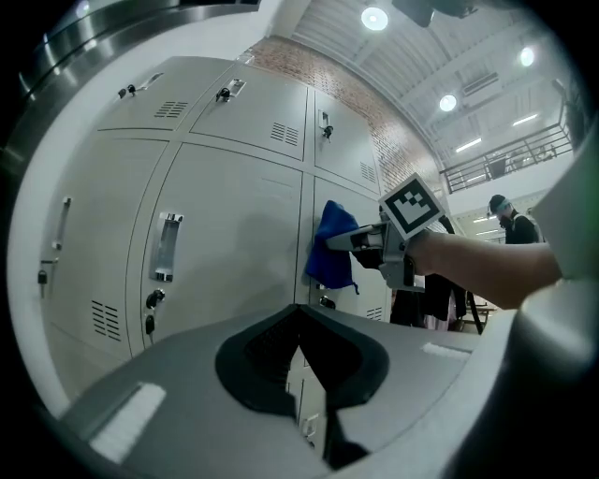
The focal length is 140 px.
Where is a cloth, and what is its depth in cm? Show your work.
Location: (329, 267)
Opposite edges: (332, 288), (333, 201)
Apparent span = sqrt((333 - 332)**2 + (288 - 201)**2) = 87 px
Physical span ~ 16.3 cm
Depth = focal length * physical span / apparent span = 140 * 16.3 / 87 = 26.2 cm
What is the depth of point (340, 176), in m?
0.36
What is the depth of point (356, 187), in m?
0.38
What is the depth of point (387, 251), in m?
0.17
